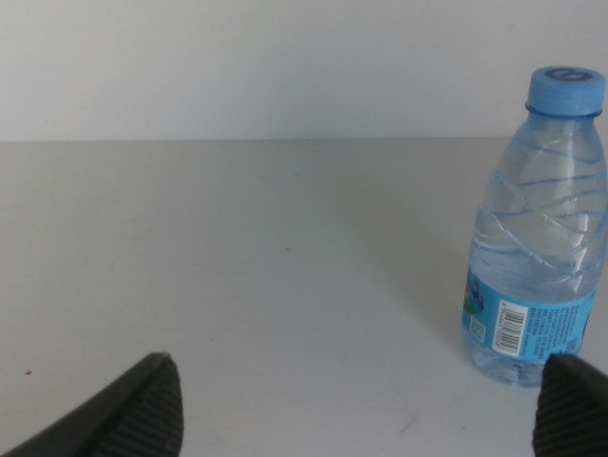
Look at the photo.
Operator: how long is the bottle actually, not in the image
A rough figure will do. Tell me briefly.
Robot: Around 0.16 m, longest side.
Operator: Estimate the camera's range to the bottle. A rough figure will do. Answer in a sentence.
Robot: The bottle sits about 0.27 m away.
Operator: Using depth, how far is the bottle at (538, 246) from the blue cap at (568, 86)? A rough figure will do. Tell me briefly.
Robot: roughly 0.07 m
